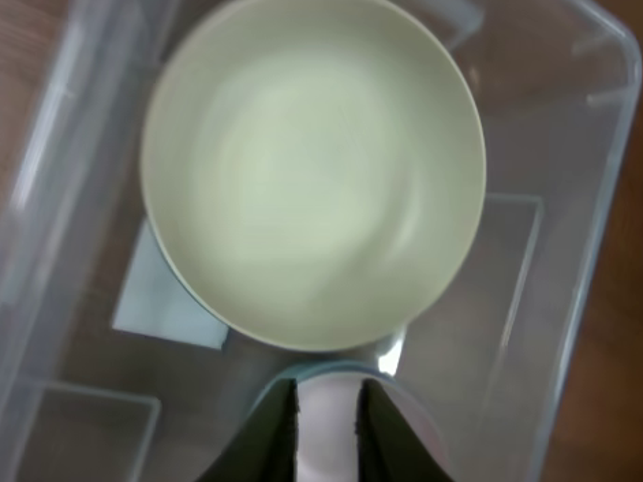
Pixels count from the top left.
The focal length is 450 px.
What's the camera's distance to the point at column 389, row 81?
The photo places the point at column 389, row 81 at a depth of 27.5 centimetres.
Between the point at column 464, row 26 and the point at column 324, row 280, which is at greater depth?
Out of the point at column 464, row 26 and the point at column 324, row 280, the one further from the camera is the point at column 324, row 280.
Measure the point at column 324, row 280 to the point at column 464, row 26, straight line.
From the point at column 324, row 280 to the point at column 464, row 26 it is 17.7 centimetres.
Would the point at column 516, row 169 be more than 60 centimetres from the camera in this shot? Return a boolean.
False
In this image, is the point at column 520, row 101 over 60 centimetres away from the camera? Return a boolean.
False
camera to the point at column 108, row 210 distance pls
The depth at the point at column 108, row 210 is 27.8 centimetres.
